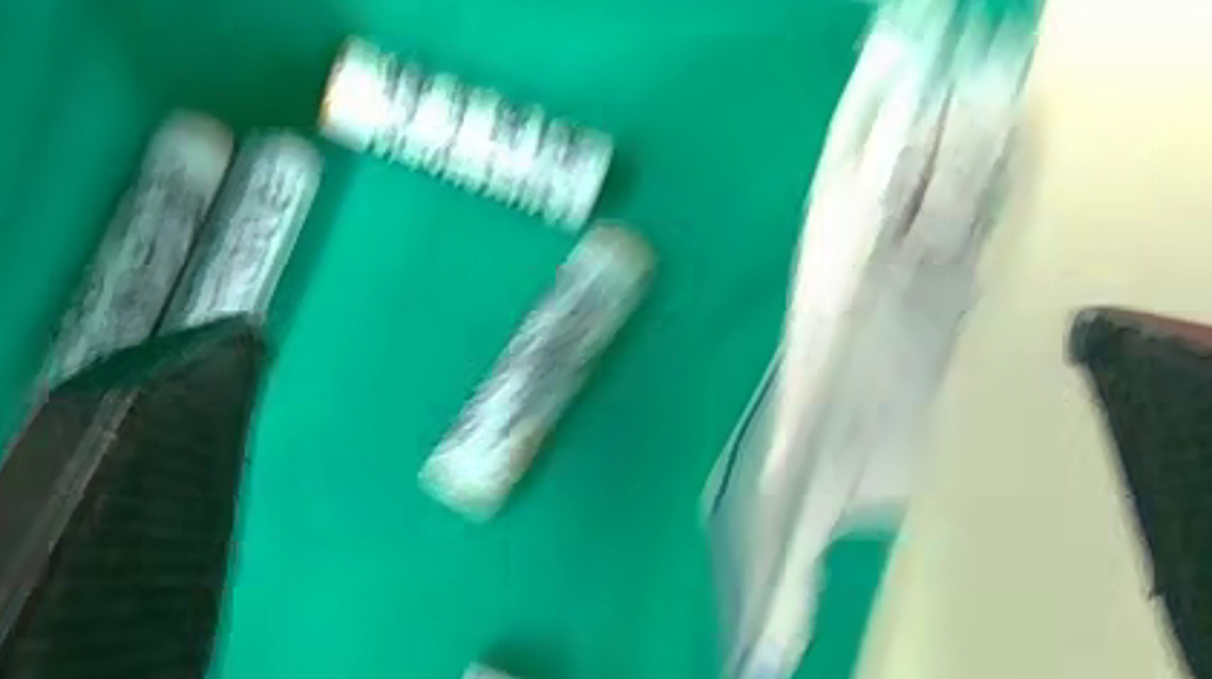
Can you estimate how long the white battery at (390, 107) is? Give it in cm. Use a full sentence.
The length of the white battery at (390, 107) is about 5 cm.
Would you say the white battery at (390, 107) is wider than 3.3 cm? (yes/no)
no
